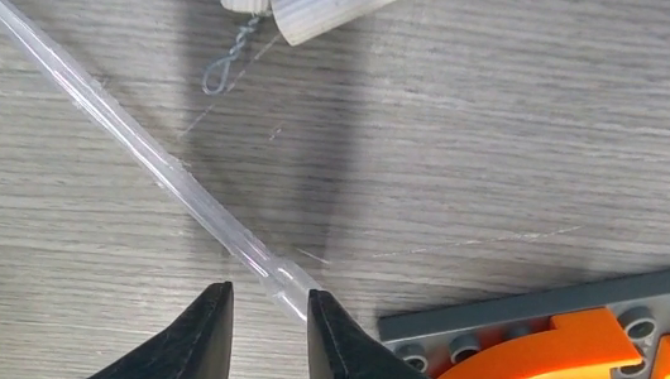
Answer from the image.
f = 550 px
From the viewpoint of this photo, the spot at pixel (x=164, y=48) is 12.2 centimetres away.
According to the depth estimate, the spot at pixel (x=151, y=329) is 16.6 centimetres from the camera.
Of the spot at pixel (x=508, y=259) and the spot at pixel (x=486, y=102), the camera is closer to the spot at pixel (x=486, y=102).
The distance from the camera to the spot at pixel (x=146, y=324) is 16.5 centimetres.
